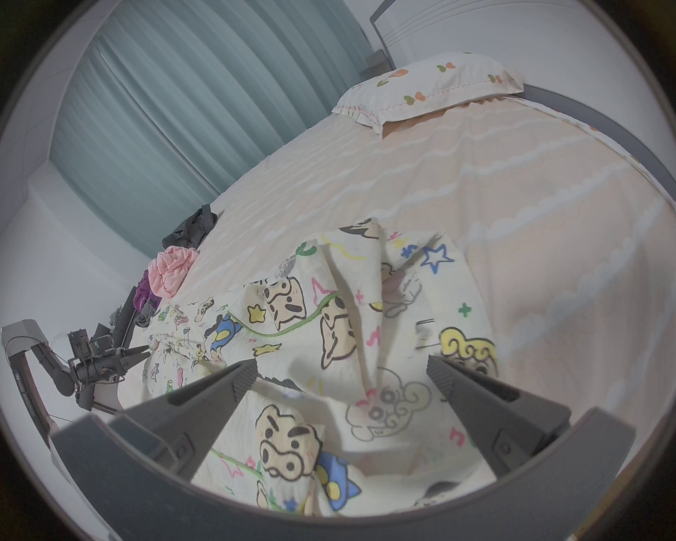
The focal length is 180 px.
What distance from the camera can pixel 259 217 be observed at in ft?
1.196

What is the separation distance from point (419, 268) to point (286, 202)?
0.939 ft

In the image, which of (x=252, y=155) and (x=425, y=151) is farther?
(x=252, y=155)

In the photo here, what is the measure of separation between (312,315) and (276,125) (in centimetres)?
155.2

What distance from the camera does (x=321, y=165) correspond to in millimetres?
357

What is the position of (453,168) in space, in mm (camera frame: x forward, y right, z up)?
(168, 131, 116)

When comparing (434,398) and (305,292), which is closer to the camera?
(434,398)

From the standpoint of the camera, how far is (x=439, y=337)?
0.318 feet

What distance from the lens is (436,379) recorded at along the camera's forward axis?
0.078m

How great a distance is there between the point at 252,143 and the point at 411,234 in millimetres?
1589

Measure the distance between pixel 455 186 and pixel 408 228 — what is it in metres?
0.072

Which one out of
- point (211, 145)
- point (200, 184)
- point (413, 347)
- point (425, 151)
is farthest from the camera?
point (200, 184)

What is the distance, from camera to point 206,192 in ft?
4.525

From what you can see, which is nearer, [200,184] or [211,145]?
[211,145]

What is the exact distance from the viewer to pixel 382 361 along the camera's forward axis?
0.107 meters

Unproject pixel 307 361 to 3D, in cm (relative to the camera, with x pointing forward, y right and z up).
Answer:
(10.6, -1.9, -5.7)

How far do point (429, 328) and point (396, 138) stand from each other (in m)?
0.321

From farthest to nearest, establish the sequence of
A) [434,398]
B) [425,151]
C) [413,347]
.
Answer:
1. [425,151]
2. [413,347]
3. [434,398]

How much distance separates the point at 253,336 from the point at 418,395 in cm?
13.6

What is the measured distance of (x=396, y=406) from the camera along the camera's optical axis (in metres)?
0.089

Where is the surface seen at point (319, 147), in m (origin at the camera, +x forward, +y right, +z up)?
(0.473, -0.053, 0.365)

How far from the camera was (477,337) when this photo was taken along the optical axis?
0.262 feet

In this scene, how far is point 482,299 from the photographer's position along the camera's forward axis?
3.58 inches
